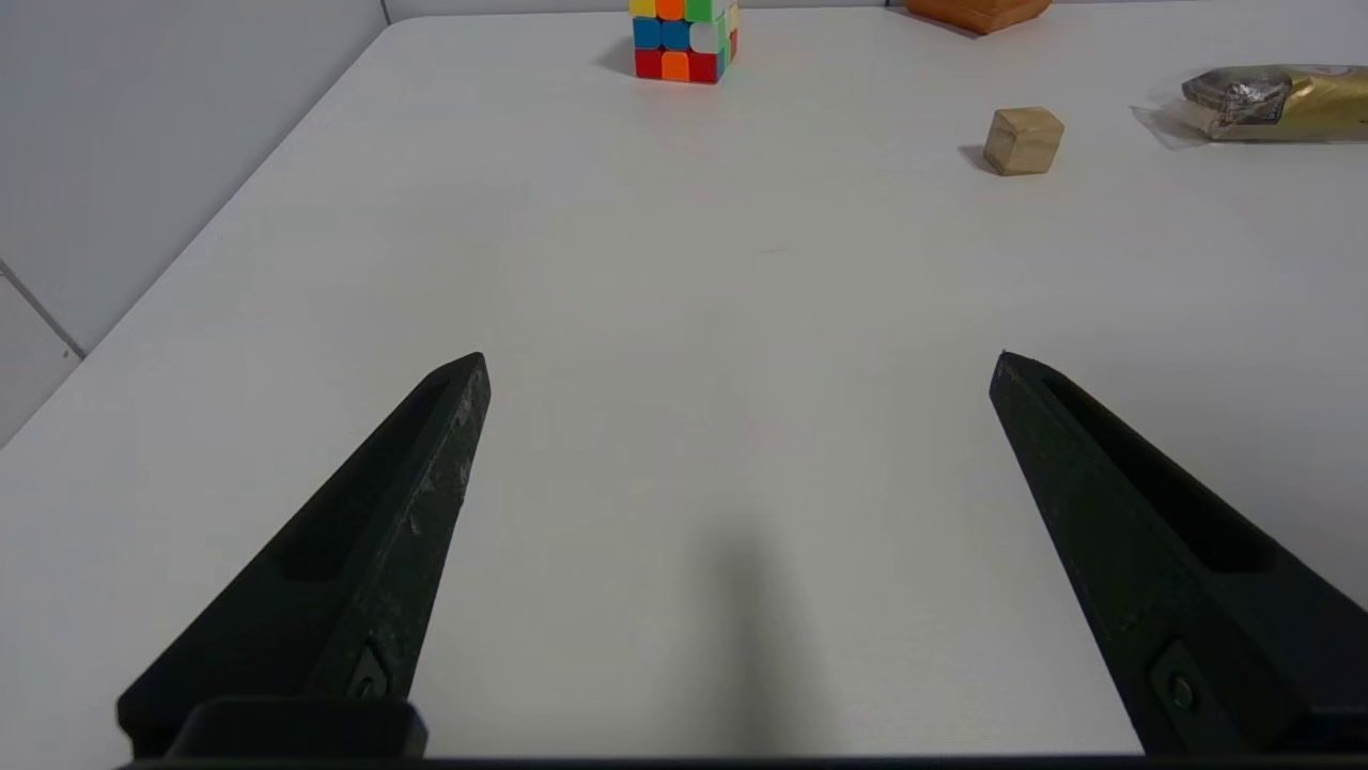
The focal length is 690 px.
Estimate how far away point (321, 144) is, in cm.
44.2
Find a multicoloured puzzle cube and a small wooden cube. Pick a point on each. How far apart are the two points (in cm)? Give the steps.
Multicoloured puzzle cube: pixel (685, 36), depth ≈ 45.1 cm
Small wooden cube: pixel (1022, 140), depth ≈ 35.5 cm
Offset across the image ≈ 20.2 cm
Depth offset = 45.1 - 35.5 = 9.6 cm
Total distance = √(offset across the image² + depth offset²) = √(20.2² + 9.6²) = 22.4 cm
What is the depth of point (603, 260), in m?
0.336
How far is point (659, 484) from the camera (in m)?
0.242
